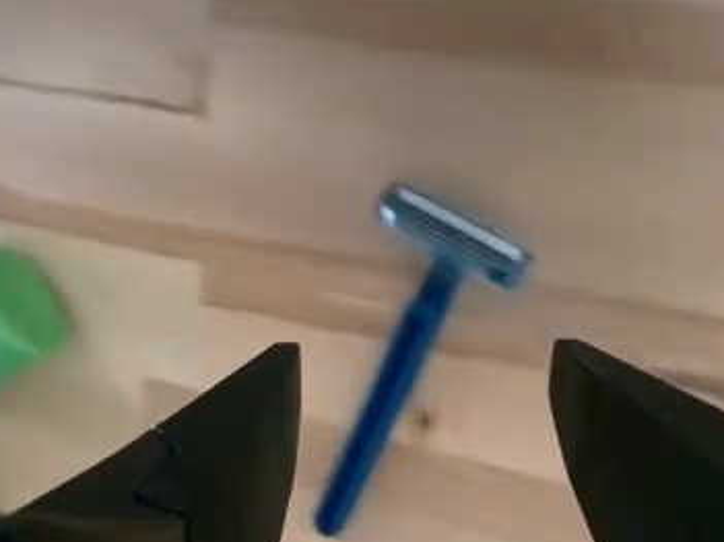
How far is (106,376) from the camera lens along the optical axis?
22.9 centimetres

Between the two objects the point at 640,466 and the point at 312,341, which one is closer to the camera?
the point at 640,466

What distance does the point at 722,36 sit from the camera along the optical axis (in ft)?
0.49

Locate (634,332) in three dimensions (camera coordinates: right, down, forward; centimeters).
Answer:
(7.2, 1.6, 17.6)

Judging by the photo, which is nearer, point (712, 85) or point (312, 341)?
point (712, 85)

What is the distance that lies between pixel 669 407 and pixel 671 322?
10.3cm

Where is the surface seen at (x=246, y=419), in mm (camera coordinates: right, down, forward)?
(-13, 17, 77)

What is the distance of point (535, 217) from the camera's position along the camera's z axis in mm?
173

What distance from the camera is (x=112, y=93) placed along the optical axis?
195 millimetres

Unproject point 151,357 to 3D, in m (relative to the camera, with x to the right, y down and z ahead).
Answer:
(-0.069, 0.028, 0.221)

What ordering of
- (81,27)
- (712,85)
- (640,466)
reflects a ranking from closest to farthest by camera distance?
(640,466)
(712,85)
(81,27)

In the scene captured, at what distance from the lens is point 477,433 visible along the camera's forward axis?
0.20 meters

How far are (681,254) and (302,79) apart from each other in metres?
0.11

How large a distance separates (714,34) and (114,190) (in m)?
0.17

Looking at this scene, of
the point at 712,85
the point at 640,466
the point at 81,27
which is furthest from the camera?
the point at 81,27

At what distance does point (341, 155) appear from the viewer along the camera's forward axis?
18.2cm

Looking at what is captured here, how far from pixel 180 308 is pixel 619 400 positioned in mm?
157

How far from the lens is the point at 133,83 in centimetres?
19.2

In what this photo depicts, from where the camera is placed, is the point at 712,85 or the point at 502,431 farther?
the point at 502,431

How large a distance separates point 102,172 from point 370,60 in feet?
0.29

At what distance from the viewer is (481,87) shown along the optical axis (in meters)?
0.17

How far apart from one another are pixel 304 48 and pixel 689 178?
102 millimetres

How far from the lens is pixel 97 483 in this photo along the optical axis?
0.06 metres
